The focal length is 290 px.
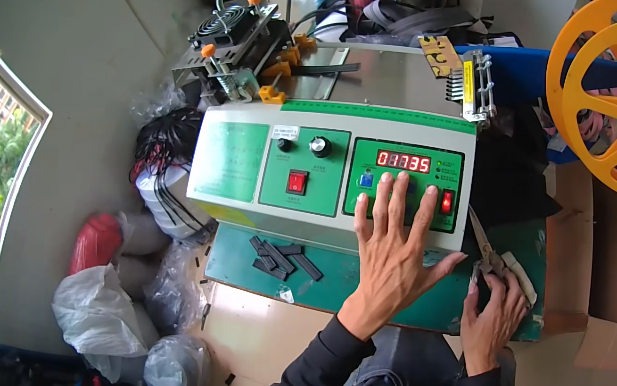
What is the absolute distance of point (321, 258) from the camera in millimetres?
465

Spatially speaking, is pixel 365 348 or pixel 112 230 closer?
pixel 365 348

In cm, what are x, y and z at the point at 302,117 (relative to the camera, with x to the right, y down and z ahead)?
(-0.9, -10.1, 38.2)

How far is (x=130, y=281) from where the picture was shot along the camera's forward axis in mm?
1080

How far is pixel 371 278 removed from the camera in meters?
0.31

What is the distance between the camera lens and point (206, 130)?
1.432ft

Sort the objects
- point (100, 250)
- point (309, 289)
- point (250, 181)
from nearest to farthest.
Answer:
point (250, 181), point (309, 289), point (100, 250)

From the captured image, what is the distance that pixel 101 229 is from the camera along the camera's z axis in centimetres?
100.9

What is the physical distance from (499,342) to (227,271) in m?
0.47

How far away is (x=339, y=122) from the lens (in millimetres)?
366

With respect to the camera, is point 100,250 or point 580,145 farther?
point 100,250

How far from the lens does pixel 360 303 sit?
1.022ft

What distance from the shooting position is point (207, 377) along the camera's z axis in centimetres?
102.5

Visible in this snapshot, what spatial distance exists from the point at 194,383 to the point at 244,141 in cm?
97.4

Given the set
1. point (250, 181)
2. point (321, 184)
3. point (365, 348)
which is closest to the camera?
point (365, 348)

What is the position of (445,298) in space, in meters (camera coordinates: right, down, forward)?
(0.207, 0.159, 0.384)

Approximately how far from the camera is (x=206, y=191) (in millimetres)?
421

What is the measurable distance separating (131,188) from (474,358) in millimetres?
1376

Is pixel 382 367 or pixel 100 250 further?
pixel 100 250

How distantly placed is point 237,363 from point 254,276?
895mm

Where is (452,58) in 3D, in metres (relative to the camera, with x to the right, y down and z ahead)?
(0.211, -0.212, 0.370)

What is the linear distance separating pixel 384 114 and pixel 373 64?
0.36 metres

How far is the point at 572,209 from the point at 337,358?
746mm
